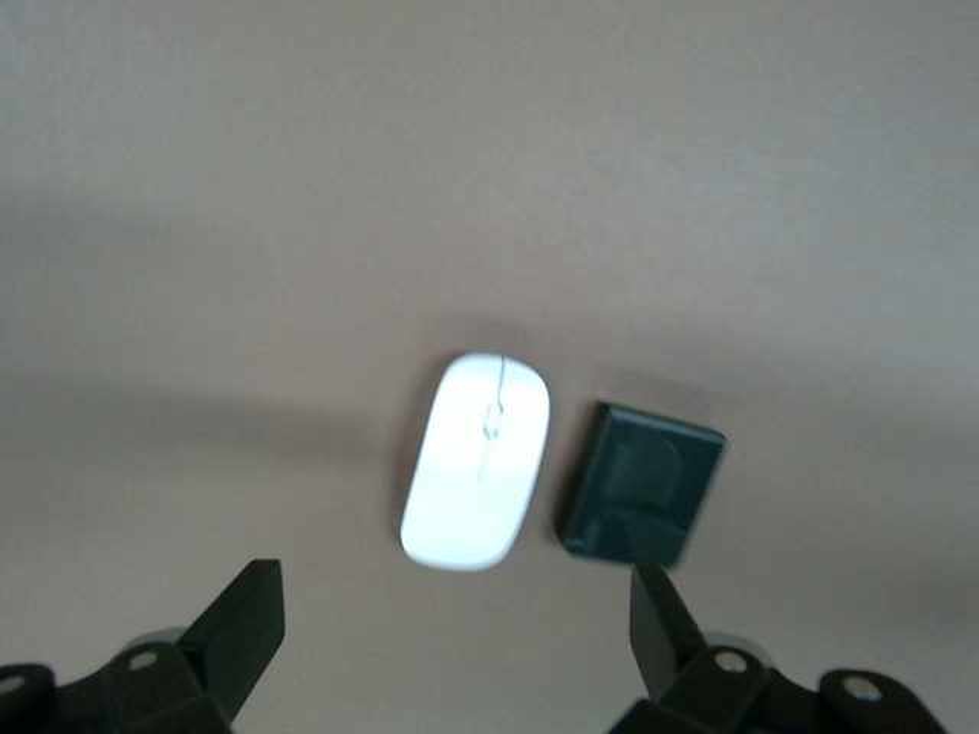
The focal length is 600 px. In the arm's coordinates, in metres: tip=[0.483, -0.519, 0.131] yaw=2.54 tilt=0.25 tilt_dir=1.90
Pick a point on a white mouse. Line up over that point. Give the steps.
White mouse: pixel (474, 480)
Spot straight below the gripper: (421, 451)
Error right in the image: about 0.024 m
Error up in the image: about -0.016 m
Image right, in the arm's axes = (cos(yaw), sin(yaw)) = (cos(2.54), sin(2.54)) = (-0.824, 0.566)
Image up, in the arm's axes = (-sin(yaw), cos(yaw)) = (-0.566, -0.824)
Move = error right * image right + error up * image up = 0.024 * (-0.824, 0.566) + (-0.016) * (-0.566, -0.824) = (-0.011, 0.027) m
New position = tip + move = (0.483, -0.519) + (-0.011, 0.027) = (0.472, -0.492) m
Distance to move = sqrt((-0.011)^2 + 0.027^2) = 0.029 m
Lined up to begin with (within 0.02 m)? 0.029 >= 0.02, so no
